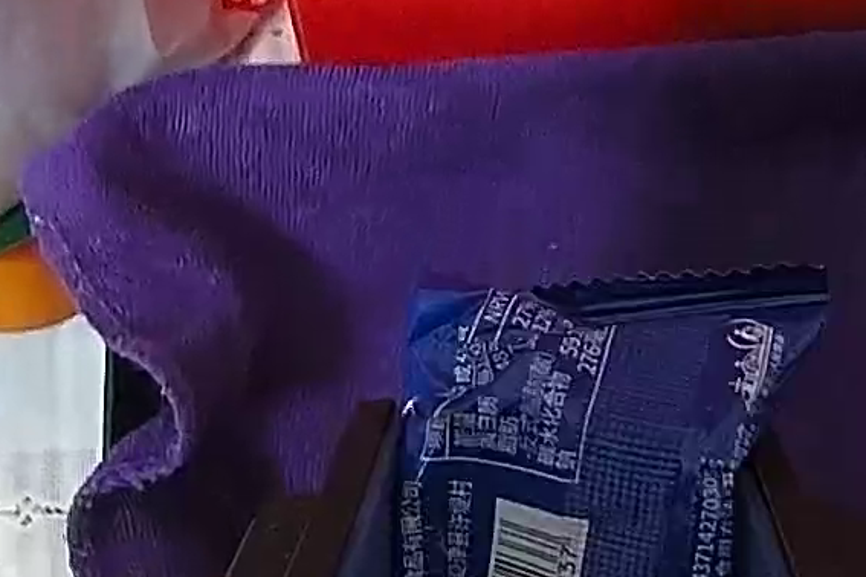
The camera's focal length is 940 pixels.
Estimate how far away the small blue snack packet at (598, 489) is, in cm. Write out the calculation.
True span ≈ 3.8 cm
Opposite edges: (397, 465), (733, 505)
Apparent span = sqrt((733 - 397)^2 + (505 - 465)^2) = 338 px
Depth = focal length * true span / apparent span = 940 * 3.8 / 338 = 10.6 cm
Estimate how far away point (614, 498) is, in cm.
9.7
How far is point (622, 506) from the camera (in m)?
0.10
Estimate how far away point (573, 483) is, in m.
0.10
